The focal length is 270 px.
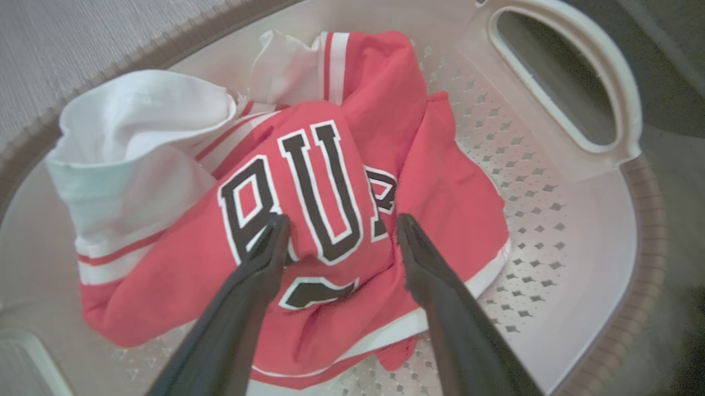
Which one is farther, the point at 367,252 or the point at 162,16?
the point at 162,16

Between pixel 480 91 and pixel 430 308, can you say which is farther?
pixel 480 91

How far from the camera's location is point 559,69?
0.320m

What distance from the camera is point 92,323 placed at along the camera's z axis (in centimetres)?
10.6

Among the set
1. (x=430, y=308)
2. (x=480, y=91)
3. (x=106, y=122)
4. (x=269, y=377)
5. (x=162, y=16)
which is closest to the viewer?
(x=430, y=308)

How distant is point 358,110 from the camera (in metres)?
0.144

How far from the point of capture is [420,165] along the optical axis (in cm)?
15.8

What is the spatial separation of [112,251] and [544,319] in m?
0.215

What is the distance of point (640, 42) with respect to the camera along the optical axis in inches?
8.23

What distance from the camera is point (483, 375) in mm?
56

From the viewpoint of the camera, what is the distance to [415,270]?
0.085m

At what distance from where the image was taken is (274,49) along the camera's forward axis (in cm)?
14.9

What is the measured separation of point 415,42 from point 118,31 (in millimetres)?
339

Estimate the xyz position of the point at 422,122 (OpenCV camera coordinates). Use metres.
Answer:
(0.046, -0.042, 0.169)

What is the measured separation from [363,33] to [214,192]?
0.118 meters

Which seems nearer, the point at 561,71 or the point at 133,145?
the point at 133,145

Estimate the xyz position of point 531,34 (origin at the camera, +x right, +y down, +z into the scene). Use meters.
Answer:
(0.224, -0.191, 0.320)

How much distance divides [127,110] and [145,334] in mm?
97

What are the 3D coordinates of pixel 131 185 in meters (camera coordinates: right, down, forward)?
(-0.084, -0.002, 0.102)

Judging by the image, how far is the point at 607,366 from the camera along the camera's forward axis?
106mm

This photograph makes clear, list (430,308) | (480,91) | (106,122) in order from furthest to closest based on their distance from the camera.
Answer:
(480,91), (106,122), (430,308)

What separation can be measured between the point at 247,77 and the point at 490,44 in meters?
0.144

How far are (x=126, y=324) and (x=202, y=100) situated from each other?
0.104m
